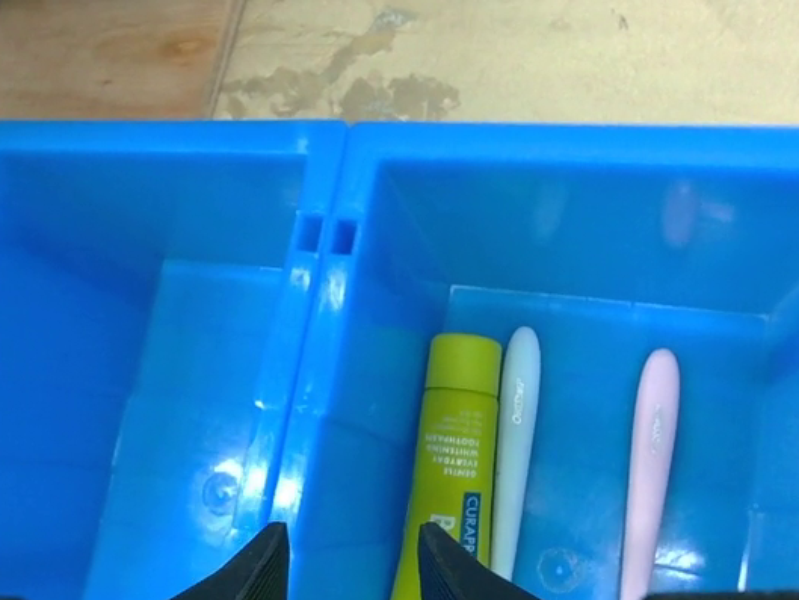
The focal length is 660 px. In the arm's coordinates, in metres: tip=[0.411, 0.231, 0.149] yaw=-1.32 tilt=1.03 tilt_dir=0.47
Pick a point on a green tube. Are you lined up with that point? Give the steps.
Green tube: pixel (452, 494)
Going straight down, the gripper lands at: (460, 537)
Offset right in the picture ≈ 0.002 m
Offset up in the picture ≈ 0.016 m
Picture right, in the arm's axes = (cos(yaw), sin(yaw)) = (cos(-1.32), sin(-1.32)) = (0.248, -0.969)
Picture up, in the arm's axes = (-sin(yaw), cos(yaw)) = (0.969, 0.248)
Move = offset right × picture right + offset up × picture up = 0.002 × (0.248, -0.969) + 0.016 × (0.969, 0.248) = (0.016, 0.002) m
New position = tip + move = (0.411, 0.231) + (0.016, 0.002) = (0.427, 0.233) m
Distance to move = √(0.016² + 0.002²) = 0.016 m
Lined up (within 0.02 m)? 0.016 < 0.02, so yes
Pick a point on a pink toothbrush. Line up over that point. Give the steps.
Pink toothbrush: pixel (660, 377)
Going straight down, the gripper lands at: (460, 537)
Offset right in the picture ≈ 0.081 m
Offset up in the picture ≈ 0.059 m
Picture right, in the arm's axes = (cos(yaw), sin(yaw)) = (cos(-1.32), sin(-1.32)) = (0.248, -0.969)
Picture up, in the arm's axes = (-sin(yaw), cos(yaw)) = (0.969, 0.248)
Move = offset right × picture right + offset up × picture up = 0.081 × (0.248, -0.969) + 0.059 × (0.969, 0.248) = (0.077, -0.064) m
New position = tip + move = (0.411, 0.231) + (0.077, -0.064) = (0.488, 0.167) m
Distance to move = √(0.077² + (-0.064)²) = 0.100 m
Lined up before moving (within 0.02 m)? 0.100 ≥ 0.02, so no
